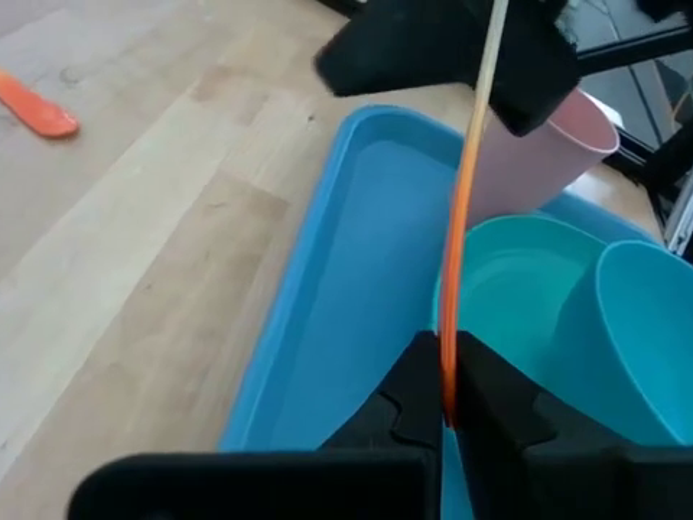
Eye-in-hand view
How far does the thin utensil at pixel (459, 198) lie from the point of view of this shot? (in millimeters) roughly 90 mm
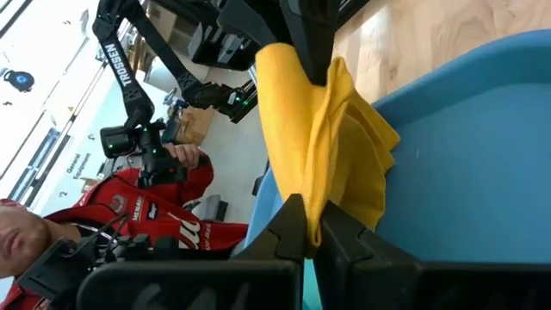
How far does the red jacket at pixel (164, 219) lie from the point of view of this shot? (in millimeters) roughly 832 mm
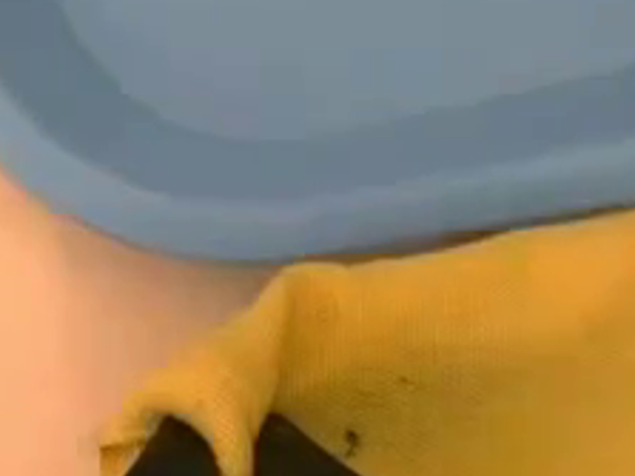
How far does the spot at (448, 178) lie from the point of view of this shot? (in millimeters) roughly 134 mm
